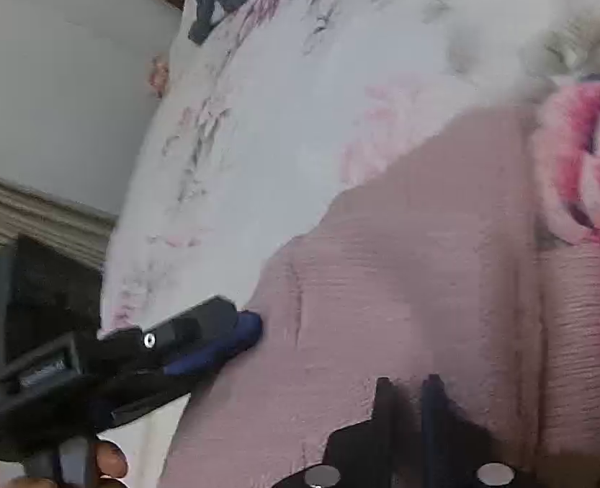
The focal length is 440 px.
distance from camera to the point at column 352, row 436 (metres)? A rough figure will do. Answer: 0.10
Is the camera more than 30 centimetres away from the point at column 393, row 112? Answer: no
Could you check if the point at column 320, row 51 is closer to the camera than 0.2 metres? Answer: no
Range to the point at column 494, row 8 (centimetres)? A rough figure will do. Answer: 16
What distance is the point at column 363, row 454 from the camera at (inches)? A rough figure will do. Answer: 4
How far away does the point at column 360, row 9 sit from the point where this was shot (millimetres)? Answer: 324
